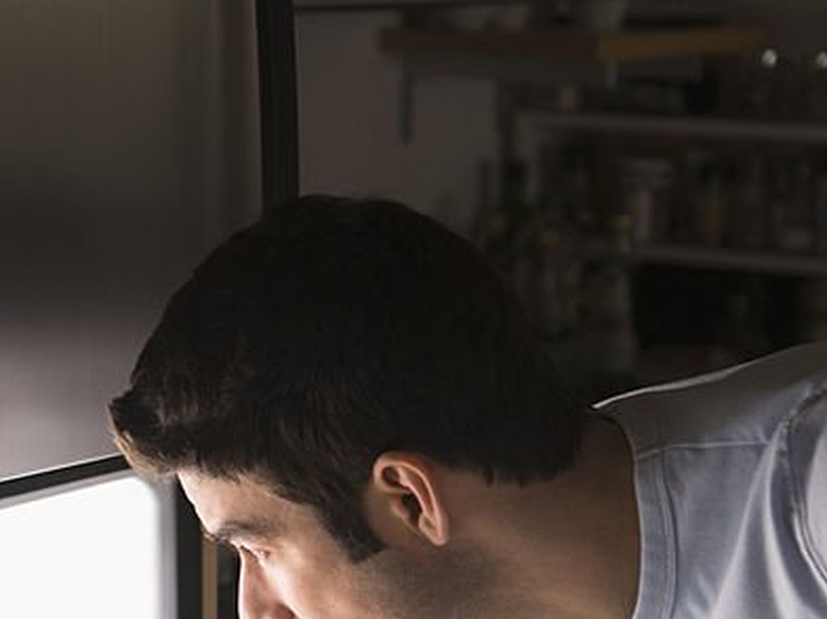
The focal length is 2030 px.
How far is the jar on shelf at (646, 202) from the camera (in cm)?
333.0
